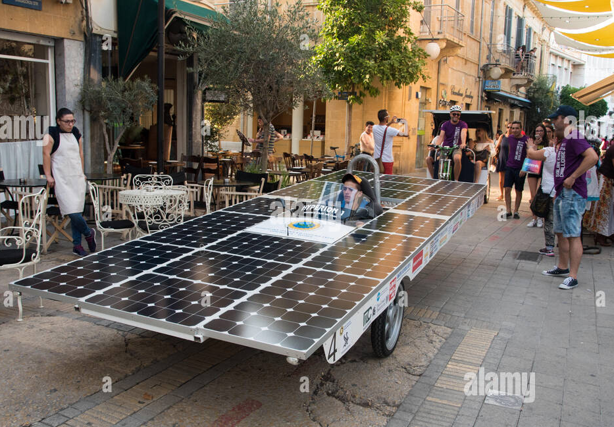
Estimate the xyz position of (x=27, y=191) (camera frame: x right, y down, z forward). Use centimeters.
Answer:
(-381, -29, 784)

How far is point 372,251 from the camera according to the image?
4586 mm

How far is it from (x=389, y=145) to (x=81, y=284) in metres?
7.74

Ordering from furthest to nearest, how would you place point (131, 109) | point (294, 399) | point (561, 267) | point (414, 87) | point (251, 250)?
1. point (414, 87)
2. point (131, 109)
3. point (561, 267)
4. point (251, 250)
5. point (294, 399)

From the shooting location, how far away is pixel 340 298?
3.55 metres

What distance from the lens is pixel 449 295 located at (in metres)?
6.32

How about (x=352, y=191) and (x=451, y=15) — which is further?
(x=451, y=15)

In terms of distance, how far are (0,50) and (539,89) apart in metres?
33.8

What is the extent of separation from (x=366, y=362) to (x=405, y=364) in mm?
306

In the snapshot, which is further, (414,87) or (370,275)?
(414,87)

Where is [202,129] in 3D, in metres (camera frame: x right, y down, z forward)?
(-2.62, -2.08, 14.49)

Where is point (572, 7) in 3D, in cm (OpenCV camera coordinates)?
(827, -639, 1828)

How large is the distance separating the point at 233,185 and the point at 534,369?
5947 mm

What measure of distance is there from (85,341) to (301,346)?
2.53 meters

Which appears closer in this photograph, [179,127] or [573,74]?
[179,127]

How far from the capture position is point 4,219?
894 cm

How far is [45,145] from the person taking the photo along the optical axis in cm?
690

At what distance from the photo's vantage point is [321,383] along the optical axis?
4.06 metres

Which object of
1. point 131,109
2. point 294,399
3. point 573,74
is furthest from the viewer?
point 573,74

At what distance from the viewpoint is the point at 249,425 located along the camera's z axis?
3.44 metres

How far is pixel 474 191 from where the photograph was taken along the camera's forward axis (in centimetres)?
767

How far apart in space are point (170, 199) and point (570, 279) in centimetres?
495

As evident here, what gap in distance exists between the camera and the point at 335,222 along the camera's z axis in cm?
549
